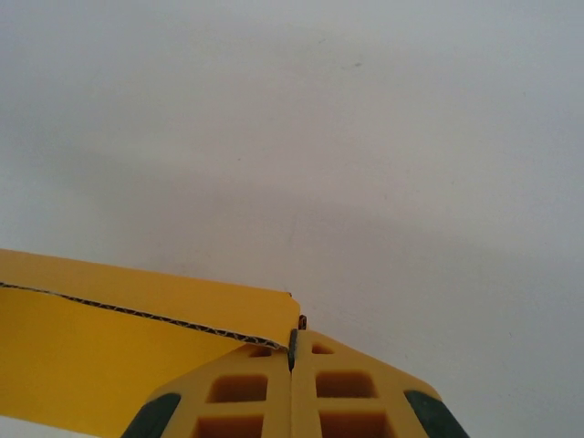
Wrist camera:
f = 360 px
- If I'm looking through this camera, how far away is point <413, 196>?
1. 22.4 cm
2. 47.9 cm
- 1
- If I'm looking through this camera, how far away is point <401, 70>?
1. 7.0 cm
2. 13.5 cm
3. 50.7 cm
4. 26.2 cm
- 4
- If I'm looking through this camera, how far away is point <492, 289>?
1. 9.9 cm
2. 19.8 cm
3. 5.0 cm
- 2
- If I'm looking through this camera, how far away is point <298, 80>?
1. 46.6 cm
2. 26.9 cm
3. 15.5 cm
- 2
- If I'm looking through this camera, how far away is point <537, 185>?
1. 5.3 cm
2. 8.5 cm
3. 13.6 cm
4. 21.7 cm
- 4
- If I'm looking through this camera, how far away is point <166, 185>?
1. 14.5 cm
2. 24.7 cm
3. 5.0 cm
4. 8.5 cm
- 2
